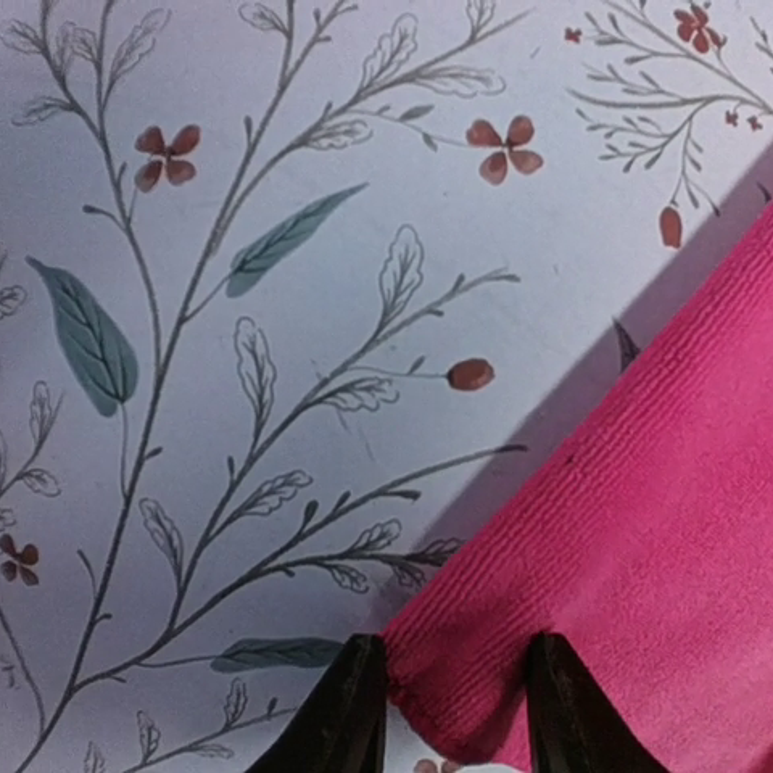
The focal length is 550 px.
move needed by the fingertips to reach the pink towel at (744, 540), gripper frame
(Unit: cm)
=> Right: 5.9 centimeters, then up: 1.5 centimeters, then forward: 1.3 centimeters.
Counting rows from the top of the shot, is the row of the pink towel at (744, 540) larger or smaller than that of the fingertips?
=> Smaller.
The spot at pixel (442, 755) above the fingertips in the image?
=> No.
